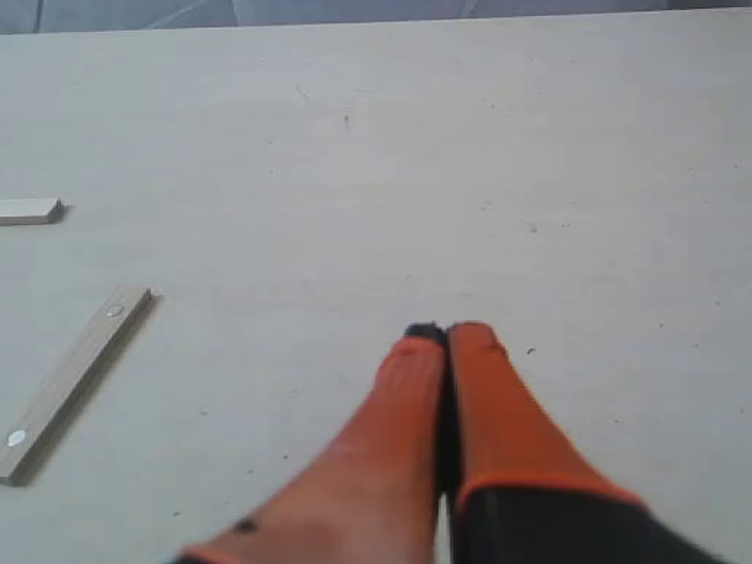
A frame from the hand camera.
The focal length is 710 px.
left/right distance from the fingertips to the holed stick @ <71, 384>
(Unit: cm) Use signs: + is right.
Answer: -17.4
Robot self-check: advance 30 cm in gripper direction; still short of the holed stick @ <71, 384>? Answer yes or no.
Answer: No.
In the wrist camera's image, what's the vertical gap between the holed stick @ <71, 384> and the gripper's pointing direction? (Unit: cm) Count down as positive.
Answer: 13.1
